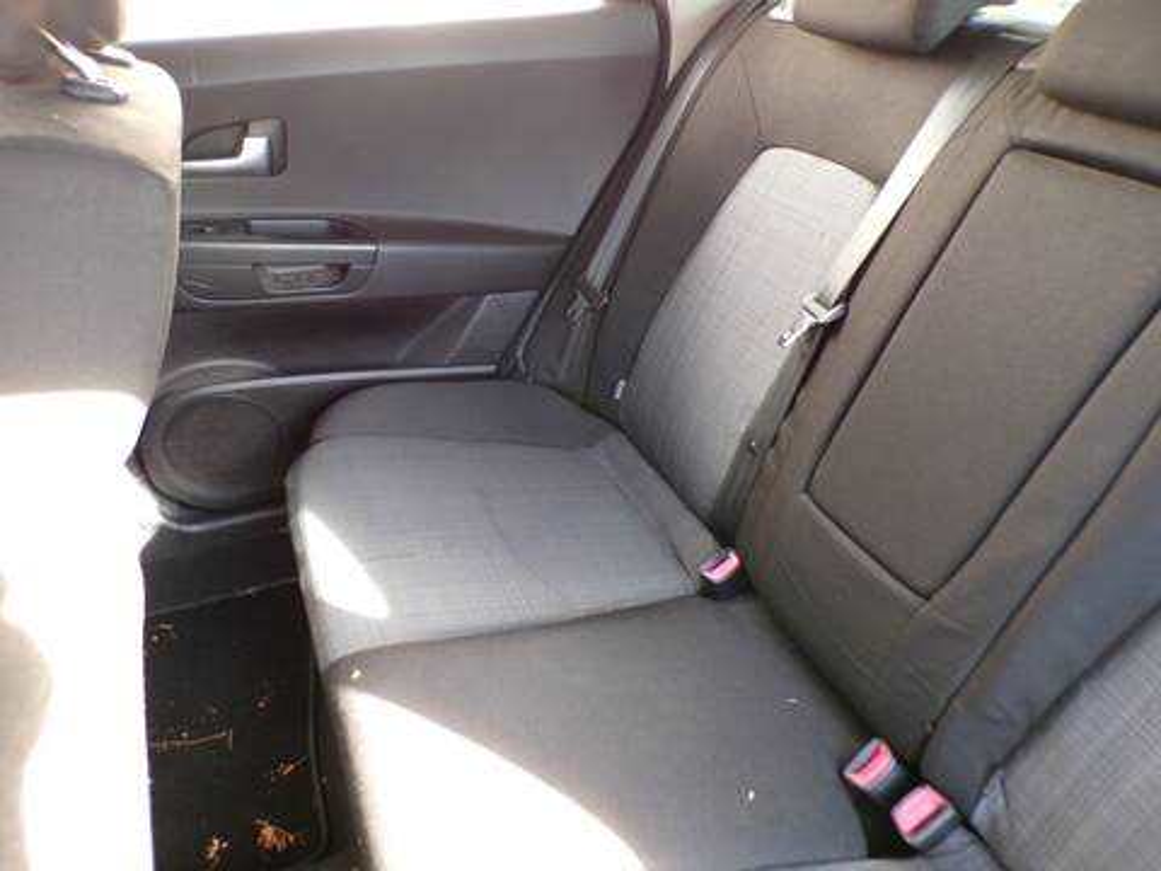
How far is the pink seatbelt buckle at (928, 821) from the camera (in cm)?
72.9
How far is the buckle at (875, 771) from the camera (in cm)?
77.7
